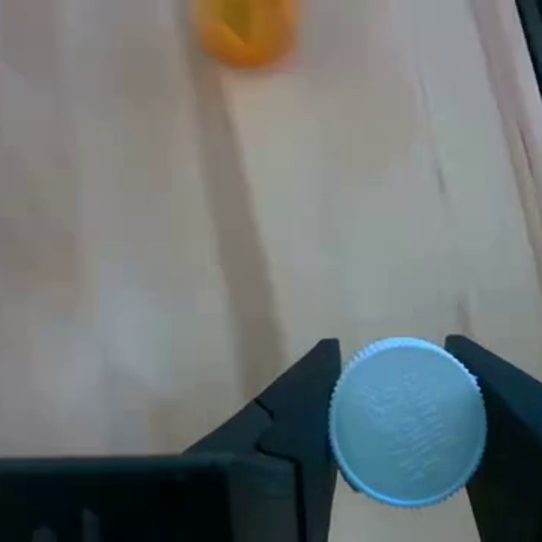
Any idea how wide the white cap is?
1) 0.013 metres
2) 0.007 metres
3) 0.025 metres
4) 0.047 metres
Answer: 3
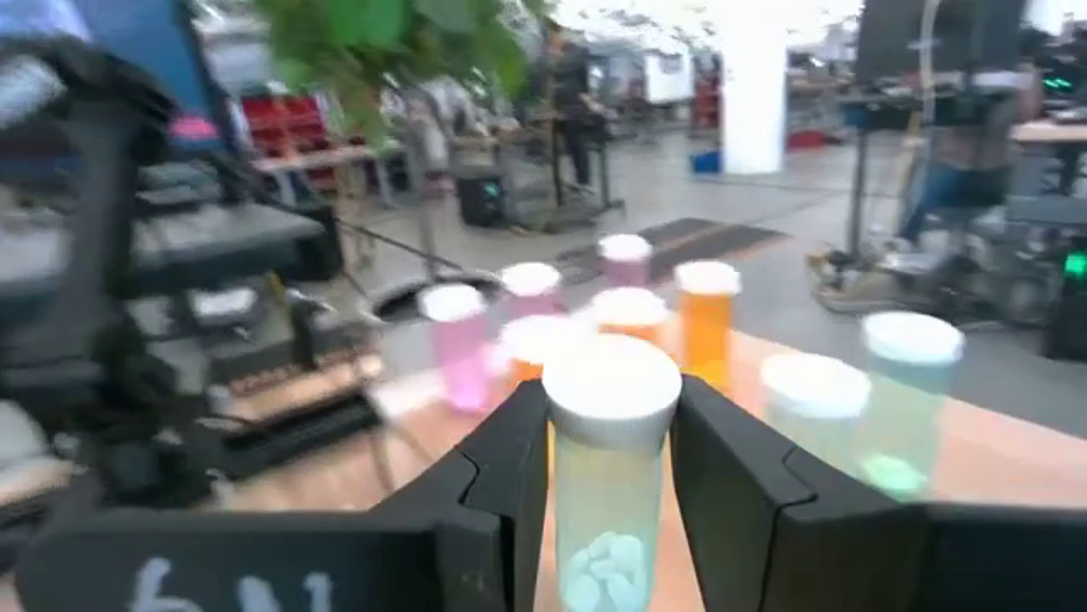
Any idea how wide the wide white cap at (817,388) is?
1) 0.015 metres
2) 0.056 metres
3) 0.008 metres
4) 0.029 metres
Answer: 4
